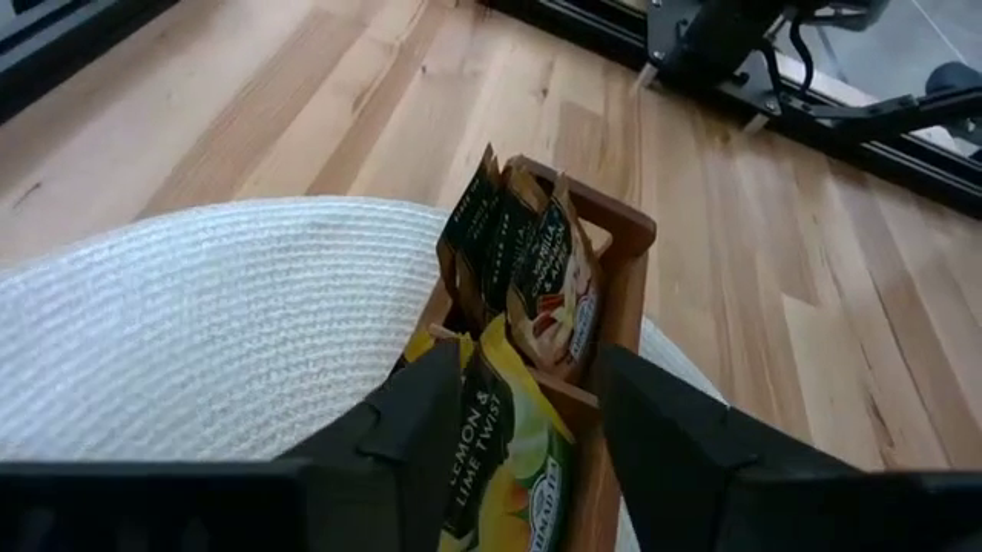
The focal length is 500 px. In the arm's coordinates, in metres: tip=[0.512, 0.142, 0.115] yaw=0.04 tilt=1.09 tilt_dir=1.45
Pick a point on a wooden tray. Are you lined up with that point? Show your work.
Wooden tray: pixel (591, 519)
Going straight down, the gripper lands at: (496, 429)
Gap right in the picture ≈ 0.036 m
Gap up in the picture ≈ -0.013 m
Picture right, in the arm's axes = (cos(yaw), sin(yaw)) = (cos(0.04), sin(0.04)) = (0.999, 0.040)
Picture up, in the arm's axes = (-sin(yaw), cos(yaw)) = (-0.040, 0.999)
Move = gap right × picture right + gap up × picture up = 0.036 × (0.999, 0.040) + (-0.013) × (-0.040, 0.999) = (0.036, -0.012) m
Goal = tip + move = (0.512, 0.142) + (0.036, -0.012) = (0.548, 0.130) m
Length of the move = √(0.036² + (-0.012)²) = 0.038 m
Lined up (within 0.02 m)? 0.038 ≥ 0.02, so no
